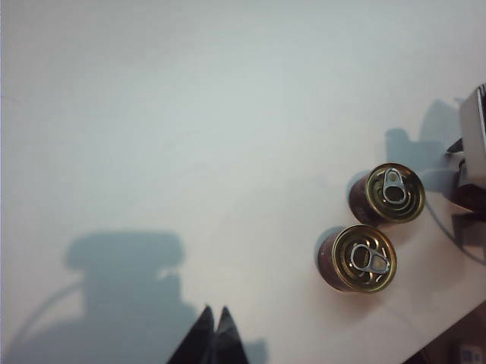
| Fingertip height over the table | 8in |
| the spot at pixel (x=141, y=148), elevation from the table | 0in |
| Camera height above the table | 12in |
